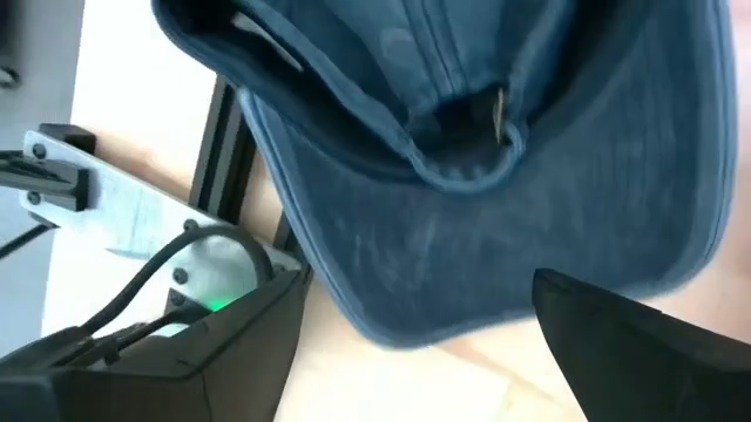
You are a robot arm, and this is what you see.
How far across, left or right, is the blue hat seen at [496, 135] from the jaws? 0.035 meters to the right
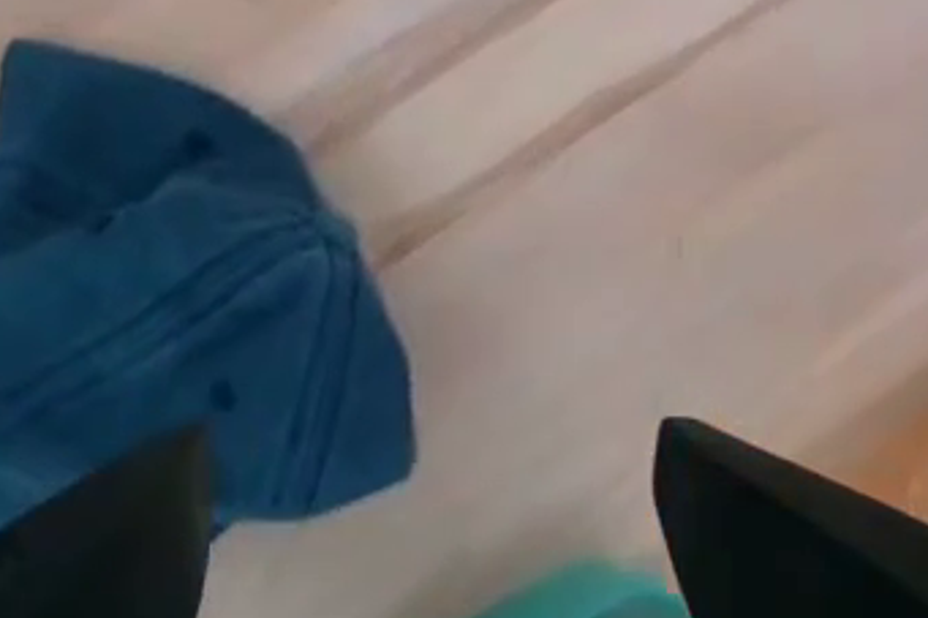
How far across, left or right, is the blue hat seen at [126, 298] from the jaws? 0.074 meters to the left
